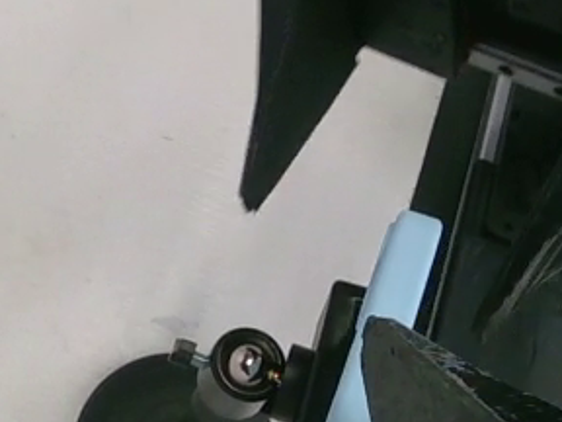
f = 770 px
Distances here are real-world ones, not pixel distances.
Q1. If I drew a straight line from pixel <338, 83> to pixel <209, 6>, how long would it be?
A1. ~30.7 cm.

Q2. I'd like the distance from the camera to pixel <28, 407>.
A2. ~40.0 cm.

Q3. What's the camera depth reading for pixel <209, 6>?
A3. ~57.4 cm.

